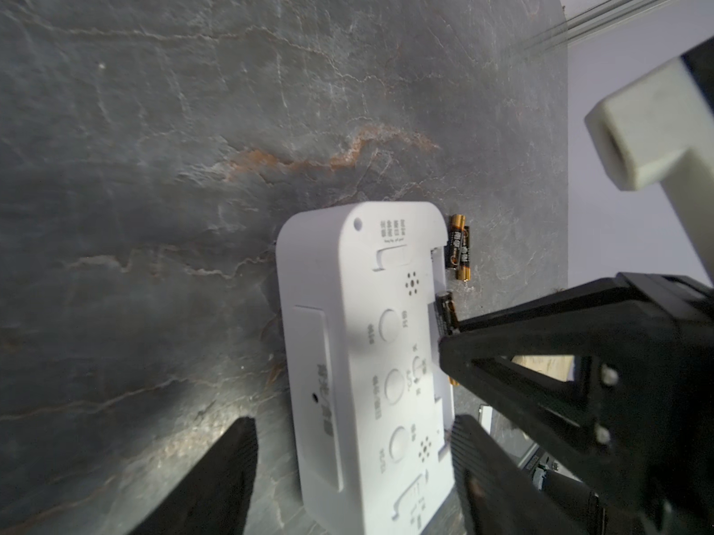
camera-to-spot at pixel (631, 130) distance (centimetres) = 9
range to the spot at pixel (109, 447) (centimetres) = 9
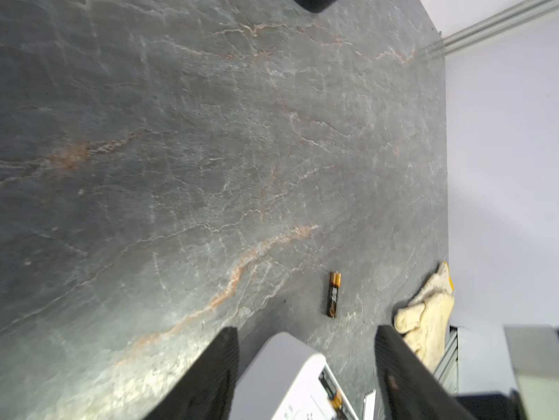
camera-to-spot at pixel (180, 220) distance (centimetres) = 15
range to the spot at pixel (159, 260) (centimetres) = 15
